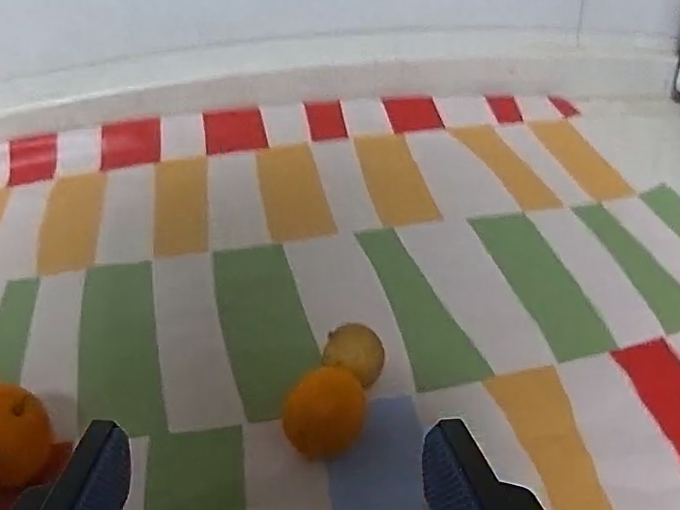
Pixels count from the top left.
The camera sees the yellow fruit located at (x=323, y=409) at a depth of 8.1 in.
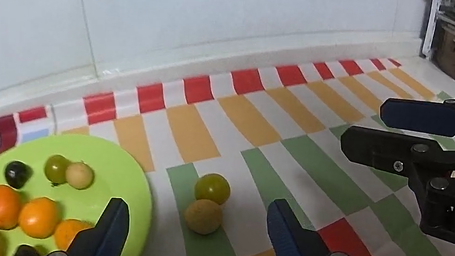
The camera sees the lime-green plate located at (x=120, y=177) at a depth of 9.7 in.
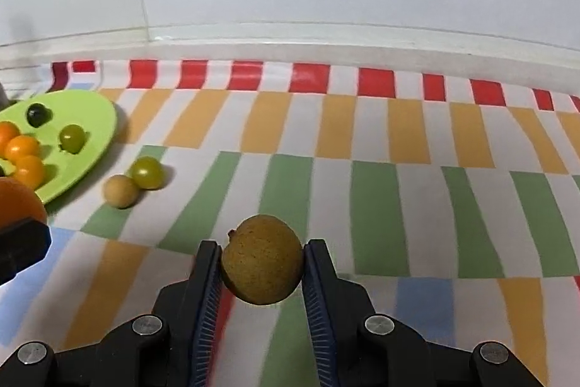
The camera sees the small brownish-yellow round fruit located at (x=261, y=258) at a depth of 4.1 in.
